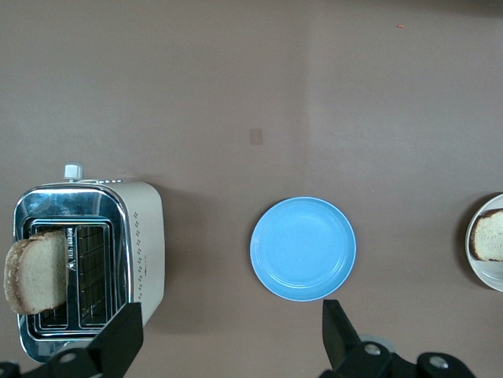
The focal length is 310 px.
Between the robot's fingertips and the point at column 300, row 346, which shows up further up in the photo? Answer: The robot's fingertips are further up in the photo.
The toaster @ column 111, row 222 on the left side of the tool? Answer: yep
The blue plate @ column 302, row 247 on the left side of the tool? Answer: nope
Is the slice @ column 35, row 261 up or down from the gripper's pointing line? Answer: Shift down.
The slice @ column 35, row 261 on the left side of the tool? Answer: yep
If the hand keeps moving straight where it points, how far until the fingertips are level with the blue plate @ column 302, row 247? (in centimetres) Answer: 41.3 centimetres forward.
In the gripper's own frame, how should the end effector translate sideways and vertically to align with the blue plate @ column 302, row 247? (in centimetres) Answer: Move 10.3 centimetres right and 8.0 centimetres down.
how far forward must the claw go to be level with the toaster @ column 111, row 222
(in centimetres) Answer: Approx. 23.2 centimetres.
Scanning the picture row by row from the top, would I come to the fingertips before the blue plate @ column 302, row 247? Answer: Nope.
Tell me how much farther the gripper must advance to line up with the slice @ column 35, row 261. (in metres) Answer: 0.205 metres from the fingertips.
